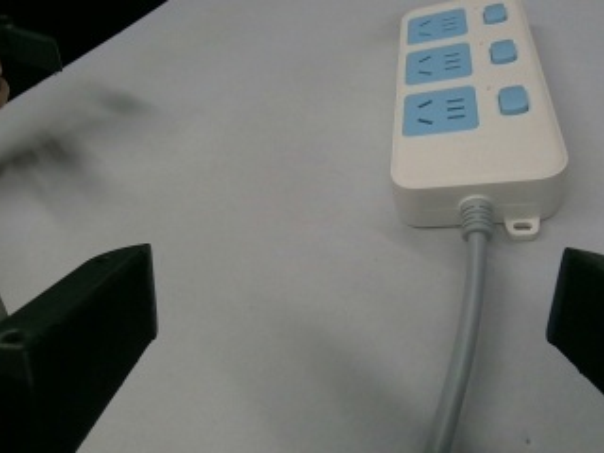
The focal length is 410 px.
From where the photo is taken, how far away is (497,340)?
0.15 metres

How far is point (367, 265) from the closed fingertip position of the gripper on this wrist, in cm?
8.1

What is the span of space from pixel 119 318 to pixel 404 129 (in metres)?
0.16

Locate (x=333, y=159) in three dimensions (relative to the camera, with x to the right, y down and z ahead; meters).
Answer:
(0.019, -0.040, 0.245)

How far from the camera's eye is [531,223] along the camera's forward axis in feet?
0.56

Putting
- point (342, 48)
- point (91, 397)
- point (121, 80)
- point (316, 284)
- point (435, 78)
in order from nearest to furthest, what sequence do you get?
point (91, 397), point (316, 284), point (435, 78), point (342, 48), point (121, 80)

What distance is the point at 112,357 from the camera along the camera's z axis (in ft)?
0.25

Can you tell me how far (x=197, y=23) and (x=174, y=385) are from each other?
16.71 inches

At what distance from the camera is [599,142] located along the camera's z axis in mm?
191

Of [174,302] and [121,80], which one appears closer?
[174,302]

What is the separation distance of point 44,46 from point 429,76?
283 millimetres

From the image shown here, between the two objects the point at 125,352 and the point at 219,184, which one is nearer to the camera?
the point at 125,352

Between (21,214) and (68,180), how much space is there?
1.71 inches

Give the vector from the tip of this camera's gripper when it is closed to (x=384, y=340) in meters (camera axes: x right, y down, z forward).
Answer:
(0.022, 0.040, 0.053)

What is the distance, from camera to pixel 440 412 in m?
0.13

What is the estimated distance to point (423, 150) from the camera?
0.606 ft

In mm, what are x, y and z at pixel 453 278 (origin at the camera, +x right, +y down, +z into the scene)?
(64, 22, 171)

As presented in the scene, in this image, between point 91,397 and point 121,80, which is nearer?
point 91,397

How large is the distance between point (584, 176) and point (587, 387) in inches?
3.80

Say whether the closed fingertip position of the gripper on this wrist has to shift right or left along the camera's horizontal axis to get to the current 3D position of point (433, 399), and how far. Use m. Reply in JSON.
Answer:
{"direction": "right", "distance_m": 0.036}

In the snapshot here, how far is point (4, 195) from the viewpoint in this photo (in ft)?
1.17

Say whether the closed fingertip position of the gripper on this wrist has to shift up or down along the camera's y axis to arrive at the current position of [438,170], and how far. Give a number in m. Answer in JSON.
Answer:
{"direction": "up", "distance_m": 0.030}

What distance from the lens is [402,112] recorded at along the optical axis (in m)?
0.20

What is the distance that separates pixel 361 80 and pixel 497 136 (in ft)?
0.44

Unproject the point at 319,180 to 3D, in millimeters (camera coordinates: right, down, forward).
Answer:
(11, -27, 237)

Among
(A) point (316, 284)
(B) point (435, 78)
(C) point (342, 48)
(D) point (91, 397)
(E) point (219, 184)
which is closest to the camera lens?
(D) point (91, 397)

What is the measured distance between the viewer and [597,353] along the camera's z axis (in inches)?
3.11
